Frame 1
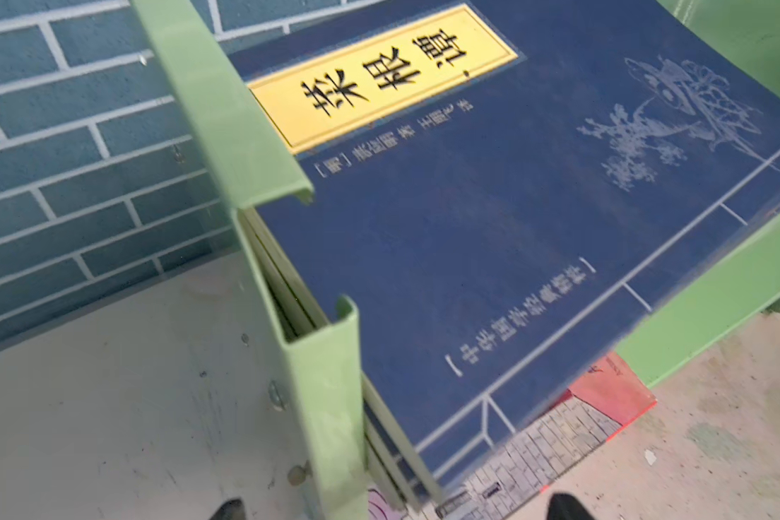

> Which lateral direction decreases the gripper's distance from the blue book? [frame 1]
Right.
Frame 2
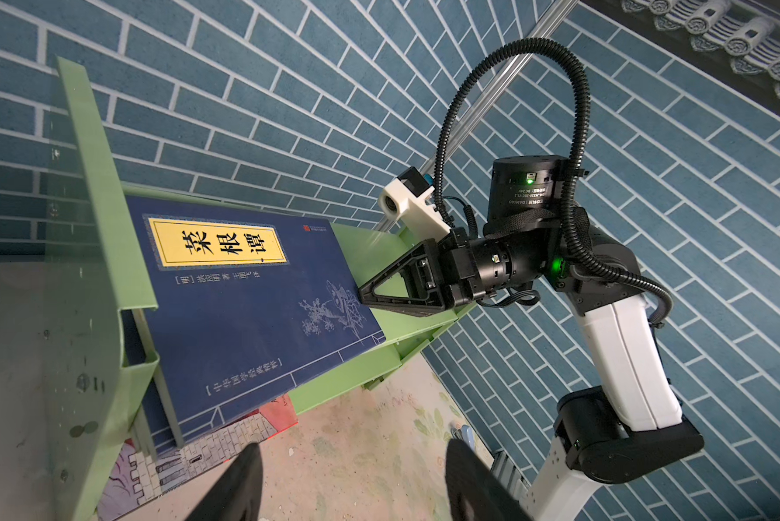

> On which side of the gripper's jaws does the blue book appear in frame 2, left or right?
Left.
